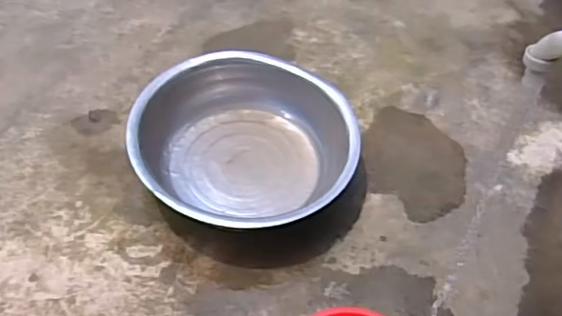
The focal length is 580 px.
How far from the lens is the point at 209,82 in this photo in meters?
1.671

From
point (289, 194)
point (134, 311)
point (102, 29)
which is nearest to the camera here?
point (134, 311)

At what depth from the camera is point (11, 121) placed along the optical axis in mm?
1783

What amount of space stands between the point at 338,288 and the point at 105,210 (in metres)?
0.678

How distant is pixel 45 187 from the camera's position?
1632mm

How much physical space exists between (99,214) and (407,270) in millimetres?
856

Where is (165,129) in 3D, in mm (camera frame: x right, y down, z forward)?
(-335, -81, 1667)

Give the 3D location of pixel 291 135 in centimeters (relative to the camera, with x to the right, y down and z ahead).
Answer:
(3.1, -6.9, 178.6)

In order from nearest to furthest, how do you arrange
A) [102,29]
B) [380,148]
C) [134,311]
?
1. [134,311]
2. [380,148]
3. [102,29]

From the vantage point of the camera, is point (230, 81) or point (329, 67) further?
point (329, 67)

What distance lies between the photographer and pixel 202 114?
5.581 ft

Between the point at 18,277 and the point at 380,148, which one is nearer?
the point at 18,277

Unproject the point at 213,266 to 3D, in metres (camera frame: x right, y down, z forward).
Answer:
(-0.180, 0.293, 1.544)

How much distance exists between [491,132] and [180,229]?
3.339 feet

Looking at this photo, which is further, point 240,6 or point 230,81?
point 240,6

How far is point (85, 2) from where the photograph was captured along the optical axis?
6.955ft

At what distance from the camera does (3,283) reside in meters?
1.467

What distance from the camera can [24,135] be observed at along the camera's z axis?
1736mm

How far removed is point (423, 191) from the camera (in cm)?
170.8

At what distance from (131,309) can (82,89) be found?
2.559 feet

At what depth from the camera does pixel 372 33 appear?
210.8cm

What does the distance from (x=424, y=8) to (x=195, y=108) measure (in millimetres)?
1058

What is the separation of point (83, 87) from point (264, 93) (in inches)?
24.17
